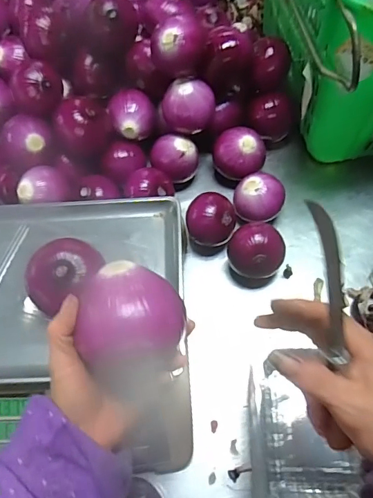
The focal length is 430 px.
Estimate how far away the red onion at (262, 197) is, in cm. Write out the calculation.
Endpoints: (233, 197), (285, 197)
True size ≈ 8.3 cm
Size in pixels = 285 − 233 = 52 px
Distance from the camera = focal length × true size ÷ size in pixels = 430 × 8.3 ÷ 52 = 68.6 cm
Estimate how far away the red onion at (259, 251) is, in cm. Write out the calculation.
Endpoints: (226, 251), (285, 251)
True size ≈ 8.7 cm
Size in pixels = 285 − 226 = 59 px
Distance from the camera = focal length × true size ÷ size in pixels = 430 × 8.7 ÷ 59 = 63.4 cm
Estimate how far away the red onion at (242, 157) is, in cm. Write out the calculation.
Endpoints: (238, 126), (238, 181)
True size ≈ 9.0 cm
Size in pixels = 181 − 126 = 55 px
Distance from the camera = focal length × true size ÷ size in pixels = 430 × 9.0 ÷ 55 = 70.4 cm
